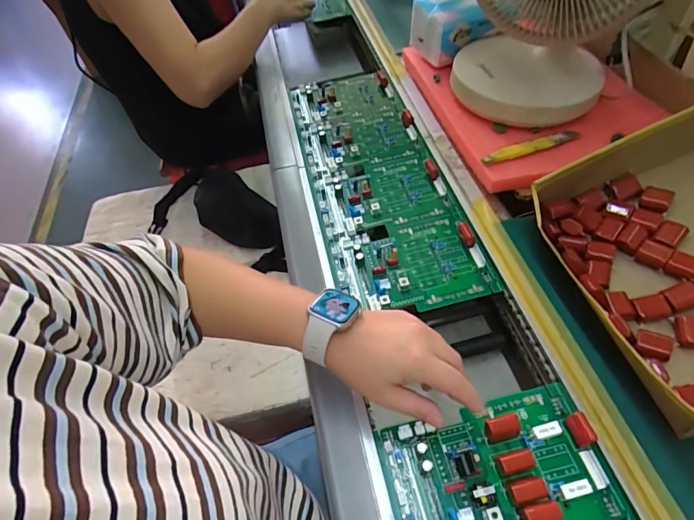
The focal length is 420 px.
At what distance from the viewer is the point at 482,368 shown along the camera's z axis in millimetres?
507

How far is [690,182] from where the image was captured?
0.474 metres

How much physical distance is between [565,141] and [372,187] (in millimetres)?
246

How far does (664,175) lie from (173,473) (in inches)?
21.71

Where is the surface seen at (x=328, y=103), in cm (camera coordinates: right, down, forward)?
(-3.0, -24.9, 67.3)

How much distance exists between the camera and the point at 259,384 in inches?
25.57

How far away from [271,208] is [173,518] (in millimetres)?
589

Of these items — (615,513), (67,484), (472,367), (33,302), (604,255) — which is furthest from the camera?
(472,367)

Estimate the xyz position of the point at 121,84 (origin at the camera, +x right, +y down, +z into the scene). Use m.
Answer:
(-0.430, -0.335, 0.808)

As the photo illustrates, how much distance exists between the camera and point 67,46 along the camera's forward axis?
224.4cm

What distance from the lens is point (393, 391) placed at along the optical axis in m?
0.327

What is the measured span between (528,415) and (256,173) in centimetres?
74.2

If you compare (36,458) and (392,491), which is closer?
(36,458)

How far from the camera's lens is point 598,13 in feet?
1.555

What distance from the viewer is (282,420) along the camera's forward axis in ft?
2.115

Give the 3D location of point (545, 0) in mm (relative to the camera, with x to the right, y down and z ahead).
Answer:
(220, -288, 469)

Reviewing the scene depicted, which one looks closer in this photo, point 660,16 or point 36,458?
point 36,458

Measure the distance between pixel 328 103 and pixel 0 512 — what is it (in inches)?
24.53

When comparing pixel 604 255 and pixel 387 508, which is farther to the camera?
pixel 604 255

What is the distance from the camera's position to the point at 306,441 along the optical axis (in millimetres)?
552

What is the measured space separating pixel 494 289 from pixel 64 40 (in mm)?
2766

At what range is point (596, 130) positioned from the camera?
0.537m

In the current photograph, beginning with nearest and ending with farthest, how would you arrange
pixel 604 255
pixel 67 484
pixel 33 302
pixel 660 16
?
pixel 67 484, pixel 33 302, pixel 604 255, pixel 660 16
